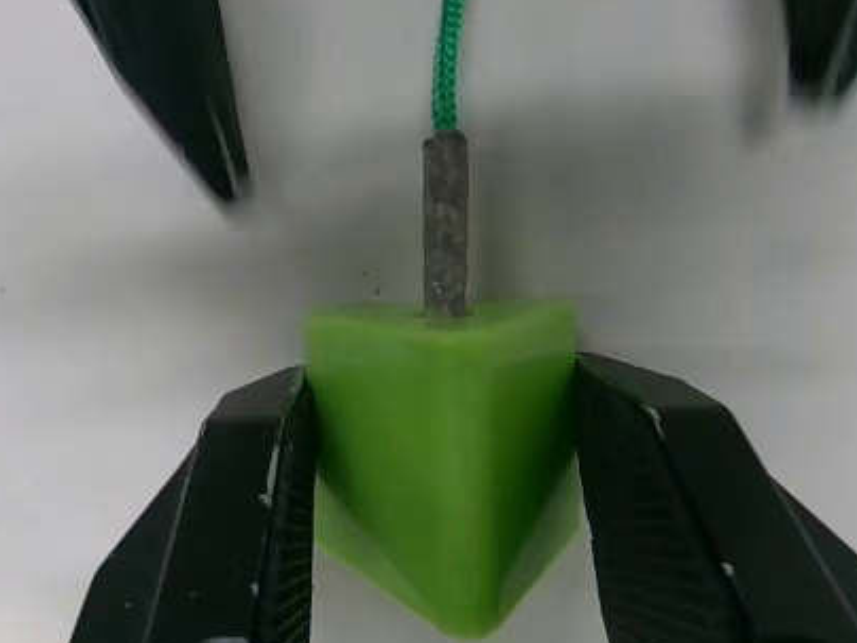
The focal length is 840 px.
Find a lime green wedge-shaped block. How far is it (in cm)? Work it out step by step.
Position in the image: (444, 493)
Edges: (440, 322), (453, 634)
Apparent span = sqrt((453 - 440)^2 + (634 - 322)^2) = 312 px
True span: about 3.0 cm
Depth = focal length * true span / apparent span = 840 * 3.0 / 312 = 8.1 cm
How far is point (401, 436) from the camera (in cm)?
8.3
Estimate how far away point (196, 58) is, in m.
0.08
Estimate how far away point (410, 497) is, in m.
0.08
